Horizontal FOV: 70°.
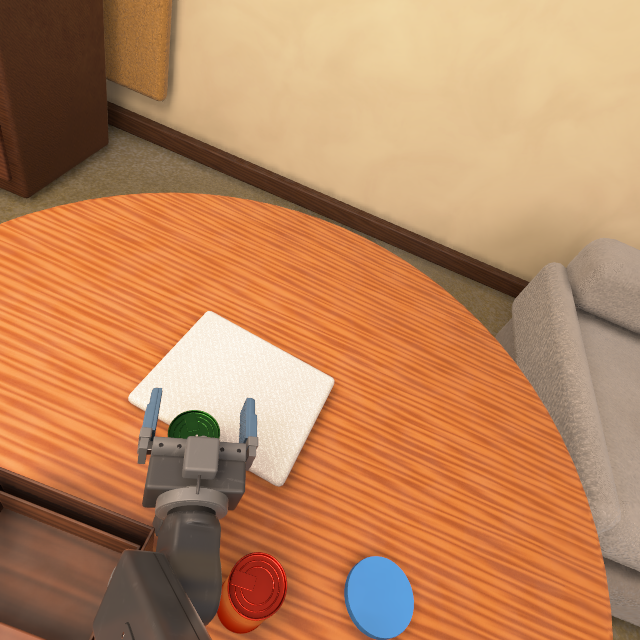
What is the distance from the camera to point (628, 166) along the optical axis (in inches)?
77.59

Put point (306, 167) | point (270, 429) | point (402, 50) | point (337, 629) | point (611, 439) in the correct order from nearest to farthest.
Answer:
point (337, 629) → point (270, 429) → point (611, 439) → point (402, 50) → point (306, 167)

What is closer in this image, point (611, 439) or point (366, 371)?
point (366, 371)

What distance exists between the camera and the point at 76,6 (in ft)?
5.622

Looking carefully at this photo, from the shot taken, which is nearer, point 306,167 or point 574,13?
point 574,13

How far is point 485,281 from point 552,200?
523mm

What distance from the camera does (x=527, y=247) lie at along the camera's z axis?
234.4 cm

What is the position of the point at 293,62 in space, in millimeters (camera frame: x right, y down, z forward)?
(-119, -1156, 2032)

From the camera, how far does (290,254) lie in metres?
0.956

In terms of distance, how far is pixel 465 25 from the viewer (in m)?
1.782

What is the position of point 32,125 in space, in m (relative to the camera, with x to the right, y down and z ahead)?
(-1.107, -0.749, 1.742)

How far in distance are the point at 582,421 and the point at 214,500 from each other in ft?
3.967

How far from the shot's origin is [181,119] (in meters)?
2.355

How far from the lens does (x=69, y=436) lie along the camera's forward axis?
58.7 centimetres

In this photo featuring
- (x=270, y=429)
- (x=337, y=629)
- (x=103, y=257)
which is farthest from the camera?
(x=103, y=257)

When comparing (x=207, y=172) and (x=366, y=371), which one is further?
(x=207, y=172)

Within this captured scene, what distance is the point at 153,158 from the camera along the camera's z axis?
234.4 cm

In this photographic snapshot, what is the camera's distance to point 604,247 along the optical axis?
167.5 cm

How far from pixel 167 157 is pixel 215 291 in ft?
6.107

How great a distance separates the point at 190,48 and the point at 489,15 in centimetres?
130.9

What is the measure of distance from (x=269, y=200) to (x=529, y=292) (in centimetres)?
136.1

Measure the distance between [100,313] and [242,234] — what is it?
0.341 m

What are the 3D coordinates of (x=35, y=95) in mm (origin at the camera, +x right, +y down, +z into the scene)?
(-1066, -841, 1696)
